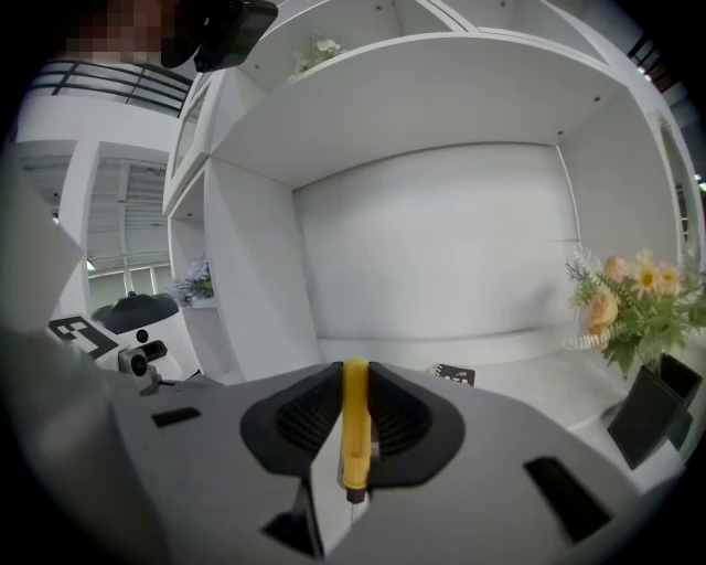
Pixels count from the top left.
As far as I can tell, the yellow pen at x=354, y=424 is 9 cm from the camera.
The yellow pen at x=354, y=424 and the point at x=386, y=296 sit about 31 cm from each other.
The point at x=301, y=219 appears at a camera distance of 43 cm.
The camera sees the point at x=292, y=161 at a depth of 29 cm.
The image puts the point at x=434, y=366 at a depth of 34 cm.
